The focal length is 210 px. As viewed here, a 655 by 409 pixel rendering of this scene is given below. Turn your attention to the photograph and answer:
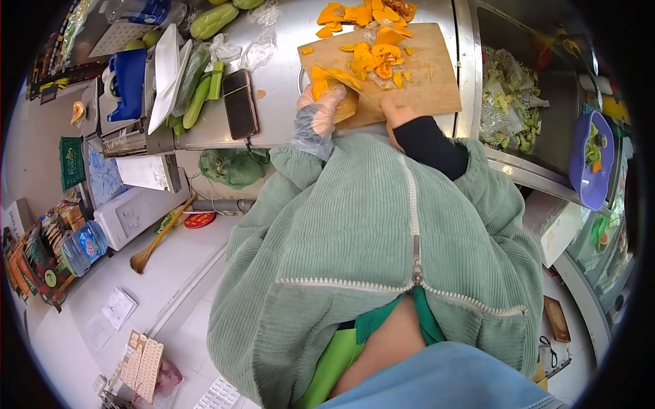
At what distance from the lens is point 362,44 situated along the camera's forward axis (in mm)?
303

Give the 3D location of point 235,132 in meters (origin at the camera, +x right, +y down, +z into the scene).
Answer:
(-0.207, -0.179, 0.455)

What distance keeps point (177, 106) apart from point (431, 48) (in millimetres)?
566

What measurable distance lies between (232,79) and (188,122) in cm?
16.2

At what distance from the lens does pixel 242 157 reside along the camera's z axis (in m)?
1.250

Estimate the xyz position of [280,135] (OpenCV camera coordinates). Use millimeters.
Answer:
(-92, -158, 445)

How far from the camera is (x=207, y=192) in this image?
1.692 metres

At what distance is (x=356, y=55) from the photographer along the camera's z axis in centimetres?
31.1

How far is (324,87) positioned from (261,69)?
0.187 m

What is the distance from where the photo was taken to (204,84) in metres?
0.389

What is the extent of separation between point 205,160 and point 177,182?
2.255 ft

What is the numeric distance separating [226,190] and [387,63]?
1650 millimetres

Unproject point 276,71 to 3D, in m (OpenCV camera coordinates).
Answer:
(-0.098, -0.292, 0.380)

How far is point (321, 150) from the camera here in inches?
13.04

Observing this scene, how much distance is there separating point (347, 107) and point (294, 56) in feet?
0.594

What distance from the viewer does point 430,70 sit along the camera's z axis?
300 mm

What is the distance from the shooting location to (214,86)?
394 millimetres

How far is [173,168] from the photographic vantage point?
53.4cm
